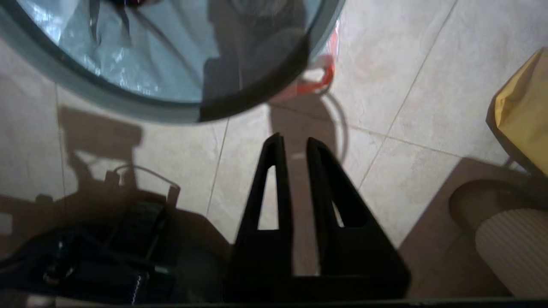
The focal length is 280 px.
Operator: Find the distance between the point at x=520, y=31 and the point at x=49, y=26.
a. 122 cm
b. 17 cm
c. 64 cm
d. 33 cm
Robot: c
Operator: Of the point at x=227, y=44 and the point at x=434, y=72, is the latter farther from the camera?
a. Yes
b. No
Robot: a
Operator: Of the point at x=520, y=31 and the point at x=49, y=26, which sits deeper in the scene?
a. the point at x=520, y=31
b. the point at x=49, y=26
Robot: a
Operator: How far back from the lens is the point at x=495, y=232?
a. 105 cm
b. 50 cm
Robot: b
